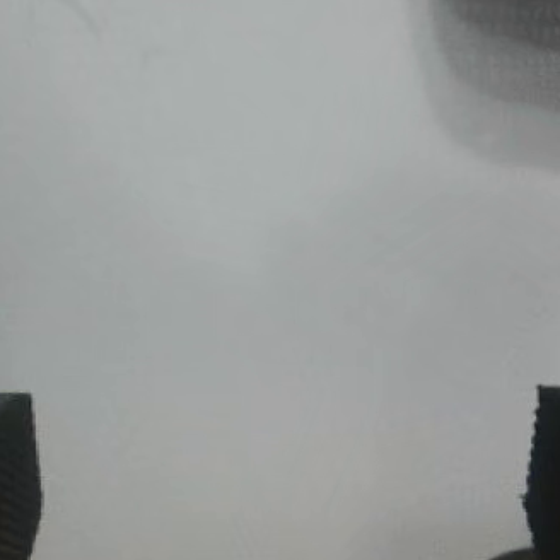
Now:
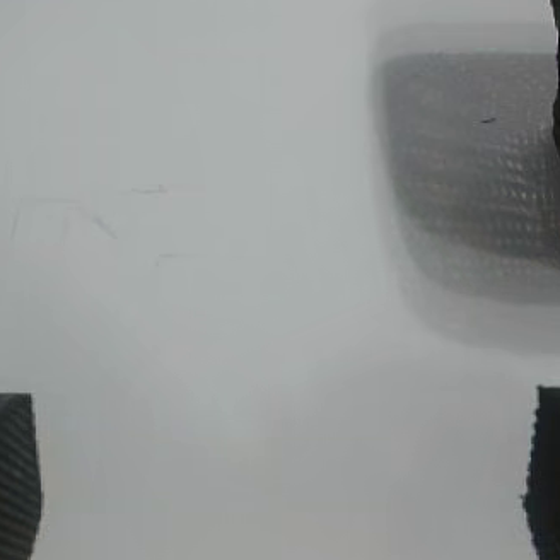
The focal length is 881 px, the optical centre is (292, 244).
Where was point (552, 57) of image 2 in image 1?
out of view
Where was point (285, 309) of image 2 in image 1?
[293, 114]
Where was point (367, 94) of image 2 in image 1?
out of view
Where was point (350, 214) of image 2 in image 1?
out of view
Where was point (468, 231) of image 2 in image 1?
[512, 18]
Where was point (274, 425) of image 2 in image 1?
[277, 253]
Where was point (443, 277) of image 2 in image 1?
[477, 76]
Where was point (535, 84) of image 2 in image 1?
out of view
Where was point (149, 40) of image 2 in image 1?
out of view
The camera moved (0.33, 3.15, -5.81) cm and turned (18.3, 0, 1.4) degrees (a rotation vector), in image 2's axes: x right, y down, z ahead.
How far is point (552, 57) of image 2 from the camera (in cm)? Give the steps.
Same point in image 1: out of view, so can't triangulate
Depth by eye ≈ 54.5 cm
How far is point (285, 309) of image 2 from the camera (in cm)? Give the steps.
Same point in image 1: (293, 114)
Lens distortion: small
With the camera's turn undone = (293, 114) rotated by (-18.3, 0, -1.4) degrees = (293, 398)
Disparity in y = 398 - 309 = 89 px
Pixels from centre = 398 - 244 = 154 px
Depth = (focal length · move down - pixels from centre · move ahead) / disparity = (881 · 3.15 - 154 · (-5.81)) / 89 = (2775.15 - (-894.74)) / 89 = 3669.89 / 89 = 41.2 cm
